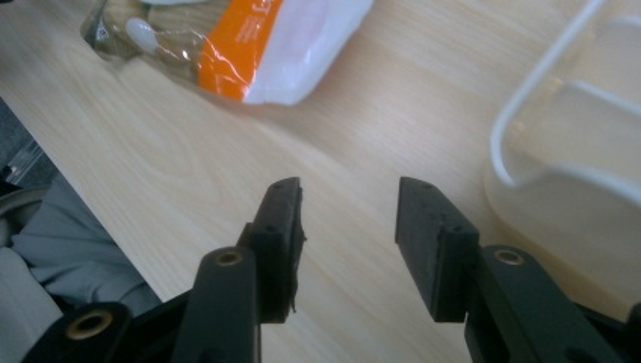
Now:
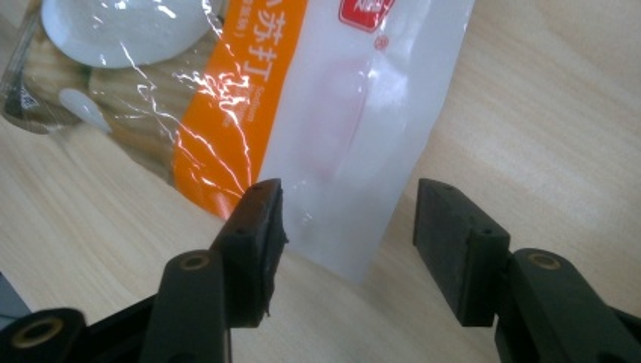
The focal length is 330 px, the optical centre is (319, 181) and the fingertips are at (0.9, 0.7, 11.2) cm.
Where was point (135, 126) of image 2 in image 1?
[176, 39]
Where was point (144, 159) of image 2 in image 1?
[177, 67]
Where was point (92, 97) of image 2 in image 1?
[149, 22]
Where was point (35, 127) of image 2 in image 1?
[102, 55]
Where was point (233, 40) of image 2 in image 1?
out of view
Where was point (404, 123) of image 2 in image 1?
[350, 14]
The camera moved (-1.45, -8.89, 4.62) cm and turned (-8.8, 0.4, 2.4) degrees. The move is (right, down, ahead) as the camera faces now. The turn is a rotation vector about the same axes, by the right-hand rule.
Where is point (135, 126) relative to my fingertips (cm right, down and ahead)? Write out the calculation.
Match in image 1: (176, 39)
Lens distortion: small
With the camera's turn undone = (176, 39) rotated by (8.8, -0.4, -2.4) degrees = (154, -19)
Disparity in y = -19 - 126 = -145 px
Pixels from centre = -19 - 181 = -200 px
Depth = (focal length * move down - pixels from centre * move ahead) / disparity = (330 * (-8.89) - (-200) * 4.62) / (-145) = (-2933.7 - (-924)) / (-145) = -2009.7 / (-145) = 13.9 cm
Right of the camera = (x - centre x) * depth / focal length = (135 - 319) * 13.9 / 330 = -7.8 cm
Down from the camera = (y - centre y) * depth / focal length = (126 - 181) * 13.9 / 330 = -2.3 cm
From the fingertips = (right, down, depth) - fingertips = (-7.8, -2.3, 13.9) - (0.9, 0.7, 11.2) = (-8.7, -3.0, 2.7) cm
Between the fingers? no
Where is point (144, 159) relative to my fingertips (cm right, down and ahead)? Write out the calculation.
Match in image 1: (177, 67)
Lens distortion: small
With the camera's turn undone = (177, 67) rotated by (8.8, -0.4, -2.4) degrees = (158, 13)
Disparity in y = 13 - 159 = -146 px
Pixels from centre = 13 - 181 = -168 px
Depth = (focal length * move down - pixels from centre * move ahead) / disparity = (330 * (-8.89) - (-168) * 4.62) / (-146) = (-2933.7 - (-776.16)) / (-146) = -2157.54 / (-146) = 14.8 cm
Right of the camera = (x - centre x) * depth / focal length = (144 - 319) * 14.8 / 330 = -7.8 cm
Down from the camera = (y - centre y) * depth / focal length = (159 - 181) * 14.8 / 330 = -1.0 cm
From the fingertips = (right, down, depth) - fingertips = (-7.8, -1.0, 14.8) - (0.9, 0.7, 11.2) = (-8.7, -1.7, 3.6) cm
Between the fingers? no
